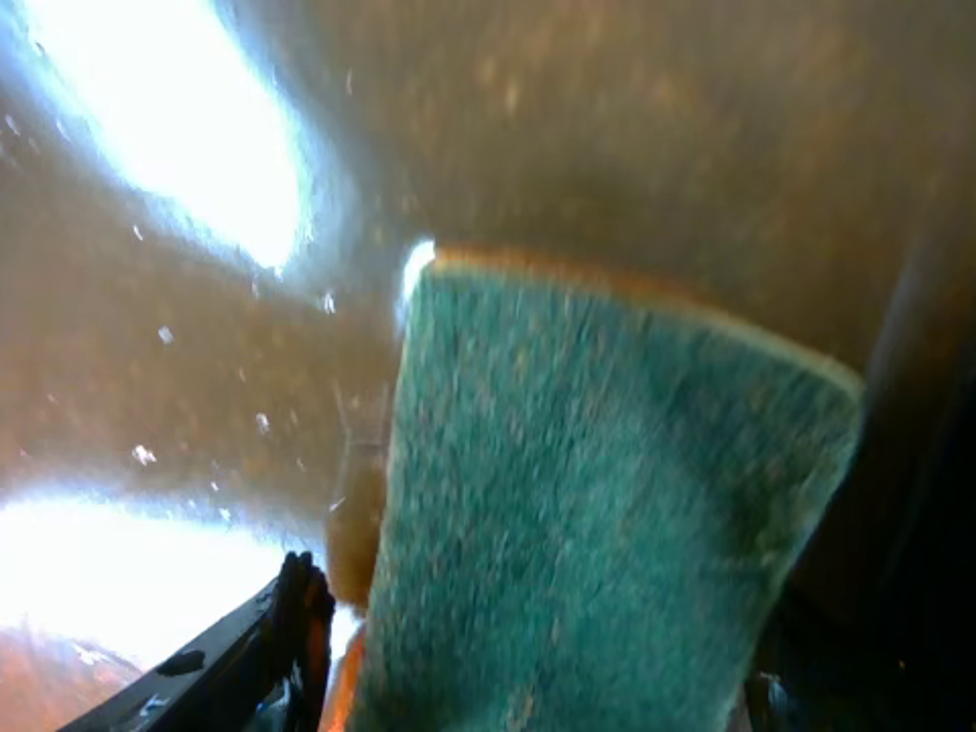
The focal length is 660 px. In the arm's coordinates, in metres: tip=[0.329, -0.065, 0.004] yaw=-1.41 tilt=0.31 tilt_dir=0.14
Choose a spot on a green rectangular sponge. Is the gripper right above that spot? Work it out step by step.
Green rectangular sponge: pixel (592, 507)
Where the gripper would land: (529, 601)
Error right in the image ≈ 0.007 m
Error up in the image ≈ 0.018 m
Image right, in the arm's axes = (cos(yaw), sin(yaw)) = (cos(-1.41), sin(-1.41)) = (0.160, -0.987)
Image up, in the arm's axes = (-sin(yaw), cos(yaw)) = (0.987, 0.160)
Move = error right × image right + error up × image up = 0.007 × (0.160, -0.987) + 0.018 × (0.987, 0.160) = (0.019, -0.004) m
New position = tip + move = (0.329, -0.065) + (0.019, -0.004) = (0.348, -0.069) m
Length of the move = √(0.019² + (-0.004)²) = 0.019 m
Lined up (within 0.02 m)? 0.019 < 0.02, so yes
